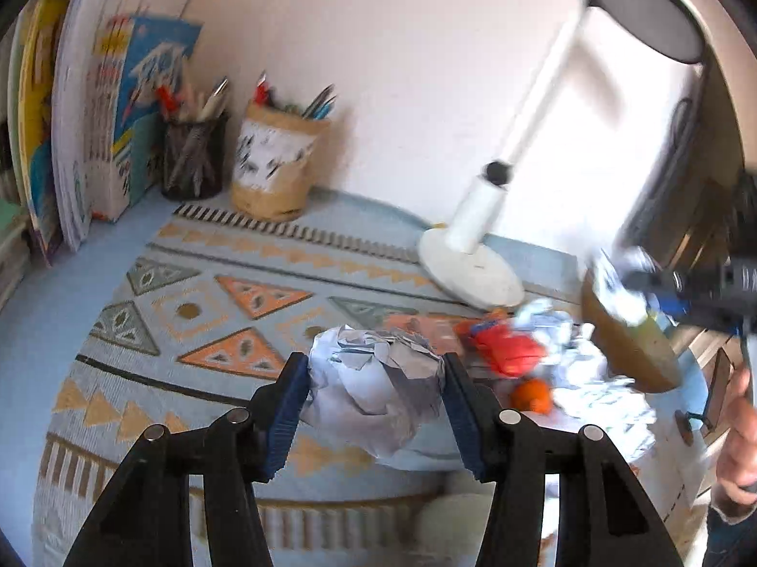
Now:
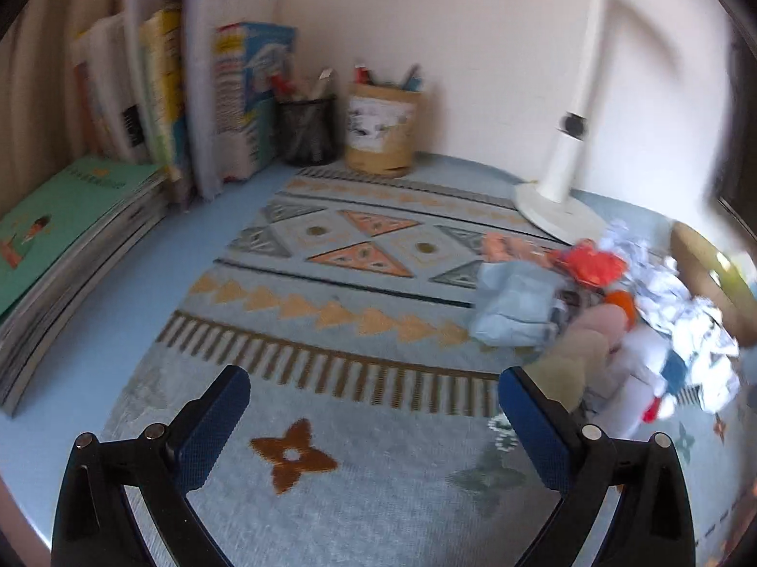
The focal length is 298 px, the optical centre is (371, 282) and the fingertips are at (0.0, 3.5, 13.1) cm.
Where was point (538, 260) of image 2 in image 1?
[449, 347]
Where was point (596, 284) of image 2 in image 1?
[512, 374]
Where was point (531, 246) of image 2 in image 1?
[441, 327]
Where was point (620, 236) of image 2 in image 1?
[539, 312]
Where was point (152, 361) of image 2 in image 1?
[46, 501]
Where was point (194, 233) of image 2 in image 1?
[58, 300]
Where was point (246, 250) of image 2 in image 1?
[110, 342]
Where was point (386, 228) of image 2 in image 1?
[271, 304]
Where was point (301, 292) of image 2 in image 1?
[176, 412]
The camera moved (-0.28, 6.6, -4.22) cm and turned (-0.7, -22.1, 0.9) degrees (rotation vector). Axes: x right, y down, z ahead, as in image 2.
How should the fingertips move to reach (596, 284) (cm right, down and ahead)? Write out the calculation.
Match in image 1: (512, 374)
Lens distortion: too large to triangulate
Depth ≈ 19.3 cm
Right of the camera ≈ 18.4 cm
Down from the camera ≈ 0.1 cm
Offset = (right, down, depth) - fingertips = (18.4, 0.1, 19.3) - (0.0, 3.5, 13.1) = (18.4, -3.4, 6.2) cm
Is that point where the fingertips would close? no
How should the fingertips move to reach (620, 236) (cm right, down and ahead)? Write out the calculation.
Match in image 1: (539, 312)
Lens distortion: too large to triangulate
Depth ≈ 19.4 cm
Right of the camera ≈ 22.3 cm
Down from the camera ≈ -4.1 cm
Offset = (right, down, depth) - fingertips = (22.3, -4.1, 19.4) - (0.0, 3.5, 13.1) = (22.3, -7.6, 6.3) cm
Is that point where the fingertips would close? no
